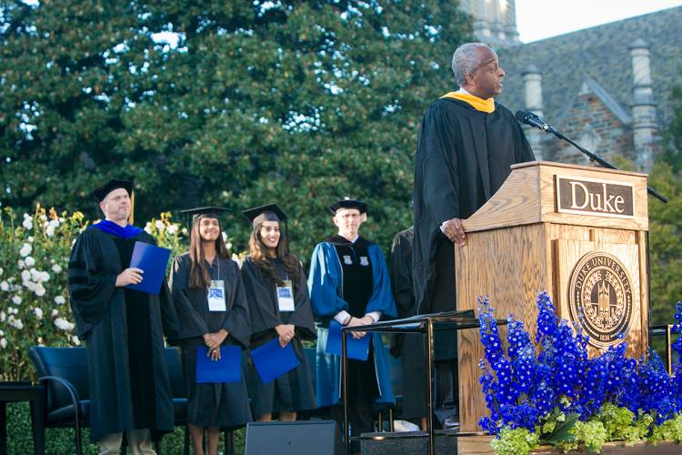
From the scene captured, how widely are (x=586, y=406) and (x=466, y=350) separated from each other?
1.15 metres

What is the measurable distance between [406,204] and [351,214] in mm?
21388

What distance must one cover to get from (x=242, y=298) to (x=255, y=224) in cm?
114

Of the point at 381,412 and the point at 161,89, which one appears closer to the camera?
the point at 381,412

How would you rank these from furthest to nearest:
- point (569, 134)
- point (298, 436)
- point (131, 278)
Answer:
point (569, 134), point (131, 278), point (298, 436)

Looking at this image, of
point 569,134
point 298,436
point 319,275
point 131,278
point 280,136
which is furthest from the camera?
point 569,134

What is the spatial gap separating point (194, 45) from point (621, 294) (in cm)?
3241

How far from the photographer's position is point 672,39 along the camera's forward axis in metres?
78.9

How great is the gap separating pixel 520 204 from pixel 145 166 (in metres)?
32.4

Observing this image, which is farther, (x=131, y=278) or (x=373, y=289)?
(x=373, y=289)

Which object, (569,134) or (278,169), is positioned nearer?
(278,169)

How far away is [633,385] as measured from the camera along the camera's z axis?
29.3 feet

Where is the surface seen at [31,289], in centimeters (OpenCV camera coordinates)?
(-275, 55, 2061)

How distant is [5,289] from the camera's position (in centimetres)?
2056

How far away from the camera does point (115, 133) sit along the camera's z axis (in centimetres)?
4131

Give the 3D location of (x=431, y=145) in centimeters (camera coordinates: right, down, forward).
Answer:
(44, -40, 1138)

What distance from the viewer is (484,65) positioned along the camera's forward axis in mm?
11453

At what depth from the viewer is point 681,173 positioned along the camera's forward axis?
6009 centimetres

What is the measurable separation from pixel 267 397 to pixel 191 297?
1.21 meters

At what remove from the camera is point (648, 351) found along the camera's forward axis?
31.2 ft

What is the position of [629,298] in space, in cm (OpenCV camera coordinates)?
(118, 29, 951)

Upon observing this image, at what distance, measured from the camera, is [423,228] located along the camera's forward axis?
11.4 meters

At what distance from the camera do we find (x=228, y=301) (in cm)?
1719
